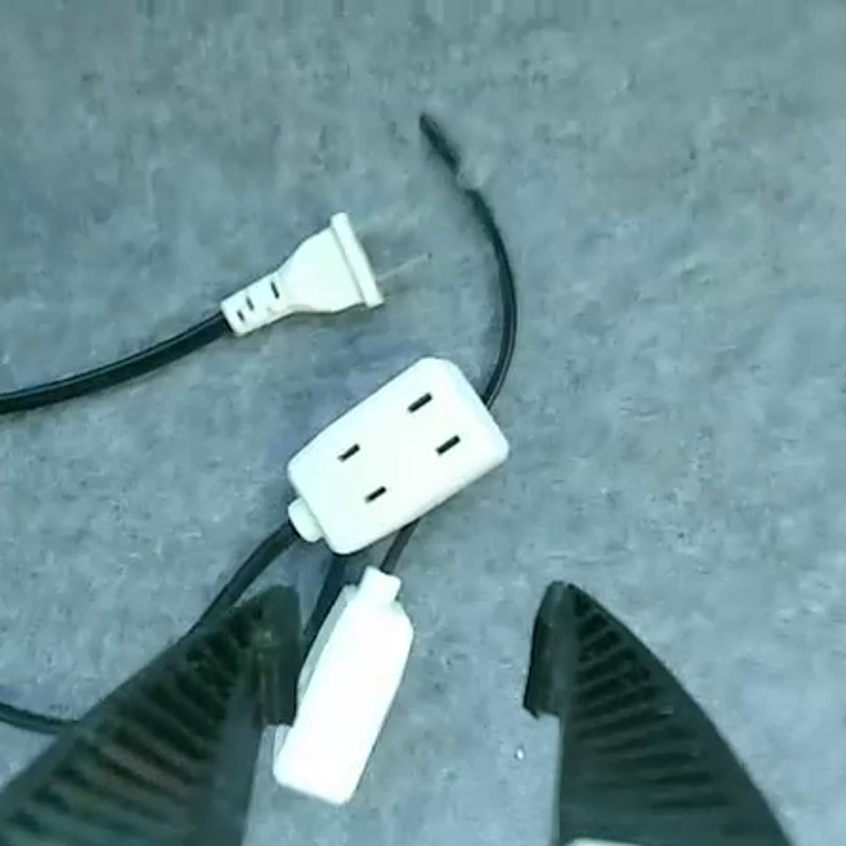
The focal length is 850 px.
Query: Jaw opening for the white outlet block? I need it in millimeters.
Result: Best guess: 31 millimeters.
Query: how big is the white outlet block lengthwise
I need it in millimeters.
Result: It's 51 millimeters long.
